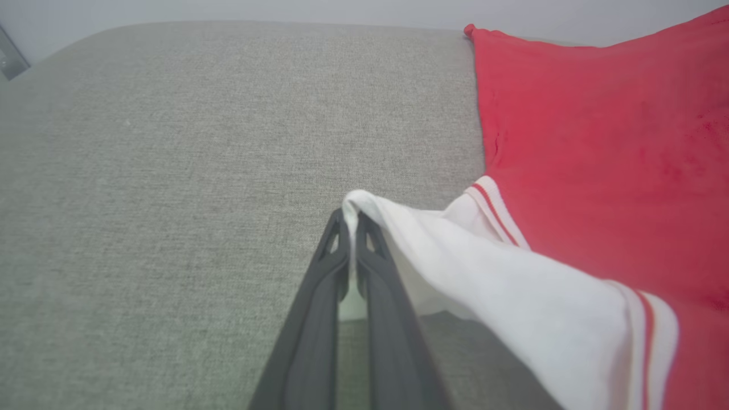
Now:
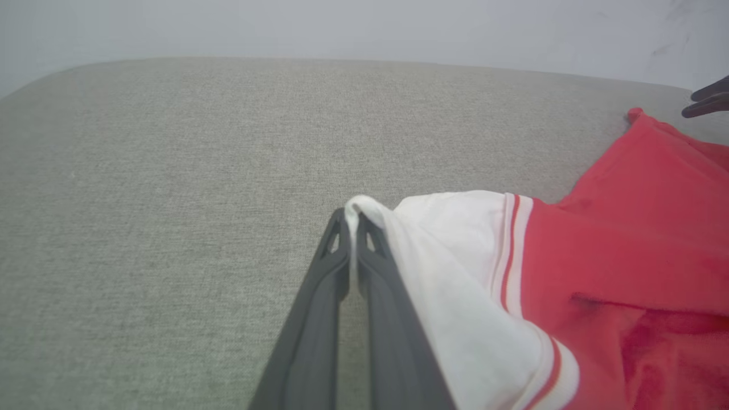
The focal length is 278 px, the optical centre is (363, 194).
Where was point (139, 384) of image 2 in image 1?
[207, 325]
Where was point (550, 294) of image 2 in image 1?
[636, 261]
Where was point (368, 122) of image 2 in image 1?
[424, 84]
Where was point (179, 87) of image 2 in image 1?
[225, 45]
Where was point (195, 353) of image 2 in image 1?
[263, 297]
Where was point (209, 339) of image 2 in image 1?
[277, 285]
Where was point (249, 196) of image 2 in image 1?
[308, 149]
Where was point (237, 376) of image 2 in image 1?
hidden
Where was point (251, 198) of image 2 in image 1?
[310, 151]
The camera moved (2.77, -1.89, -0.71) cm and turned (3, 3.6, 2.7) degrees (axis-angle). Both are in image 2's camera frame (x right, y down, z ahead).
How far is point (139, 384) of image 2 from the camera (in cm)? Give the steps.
Same point in image 1: (207, 325)
Lens distortion: too large to triangulate
Depth by eye ~ 11.4 cm
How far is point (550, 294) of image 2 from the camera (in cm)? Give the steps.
Same point in image 1: (636, 261)
Lens distortion: too large to triangulate
Depth by eye ~ 14.0 cm
